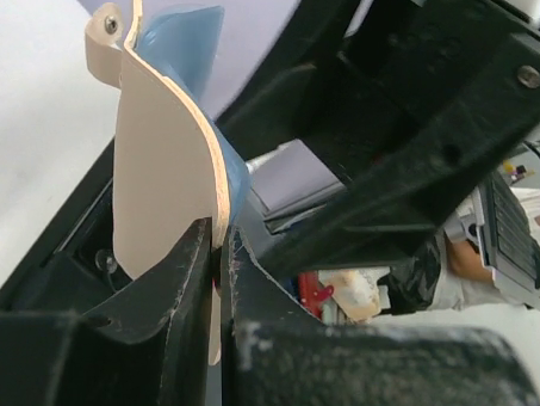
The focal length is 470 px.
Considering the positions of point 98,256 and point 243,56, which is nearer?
point 98,256

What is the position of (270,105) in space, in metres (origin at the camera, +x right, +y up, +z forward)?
(0.000, 0.041, 0.195)

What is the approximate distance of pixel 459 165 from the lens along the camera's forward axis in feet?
0.524

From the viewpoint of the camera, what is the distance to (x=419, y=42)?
0.182m

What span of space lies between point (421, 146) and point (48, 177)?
18.60 inches

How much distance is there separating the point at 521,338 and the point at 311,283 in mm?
1948

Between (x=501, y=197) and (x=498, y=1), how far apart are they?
20.97 inches

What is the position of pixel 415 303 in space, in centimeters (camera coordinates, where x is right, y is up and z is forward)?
(52.9, -36.6, 177.6)

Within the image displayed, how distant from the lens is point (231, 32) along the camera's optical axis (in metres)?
0.731

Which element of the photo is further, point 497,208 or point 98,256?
point 497,208

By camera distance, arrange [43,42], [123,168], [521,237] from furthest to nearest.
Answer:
[521,237] > [43,42] > [123,168]

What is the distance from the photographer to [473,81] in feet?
0.513

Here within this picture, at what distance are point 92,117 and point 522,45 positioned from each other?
57.6 centimetres

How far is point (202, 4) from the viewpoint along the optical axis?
0.709 meters

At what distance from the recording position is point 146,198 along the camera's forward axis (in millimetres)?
173

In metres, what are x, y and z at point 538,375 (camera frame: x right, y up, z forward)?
(1.206, -0.774, 2.235)

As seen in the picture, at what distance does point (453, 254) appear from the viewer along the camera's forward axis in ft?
5.814

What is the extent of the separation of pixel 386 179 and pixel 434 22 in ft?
0.210

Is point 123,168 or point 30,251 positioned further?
point 30,251

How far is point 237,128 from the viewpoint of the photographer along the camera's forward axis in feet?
0.631

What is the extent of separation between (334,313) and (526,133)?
832mm

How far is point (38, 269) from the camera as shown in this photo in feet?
1.545

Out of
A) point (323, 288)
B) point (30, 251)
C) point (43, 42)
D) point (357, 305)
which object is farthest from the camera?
point (357, 305)
